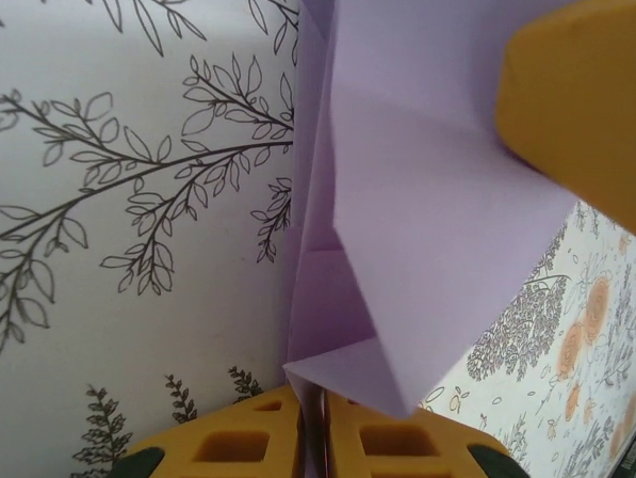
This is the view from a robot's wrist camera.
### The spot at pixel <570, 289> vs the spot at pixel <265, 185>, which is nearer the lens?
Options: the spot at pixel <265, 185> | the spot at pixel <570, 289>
the spot at pixel <265, 185>

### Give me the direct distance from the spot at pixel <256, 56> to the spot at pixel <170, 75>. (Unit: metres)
0.017 meters

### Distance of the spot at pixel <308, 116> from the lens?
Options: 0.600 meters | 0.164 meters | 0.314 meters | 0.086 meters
0.086 meters

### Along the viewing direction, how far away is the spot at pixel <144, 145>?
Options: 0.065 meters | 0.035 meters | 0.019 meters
0.065 meters

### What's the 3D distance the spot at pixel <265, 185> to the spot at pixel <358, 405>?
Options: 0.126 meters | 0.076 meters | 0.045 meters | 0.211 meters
0.045 meters

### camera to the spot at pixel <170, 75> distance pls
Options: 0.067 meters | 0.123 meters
0.067 meters

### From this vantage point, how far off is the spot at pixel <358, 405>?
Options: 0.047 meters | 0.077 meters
0.077 meters

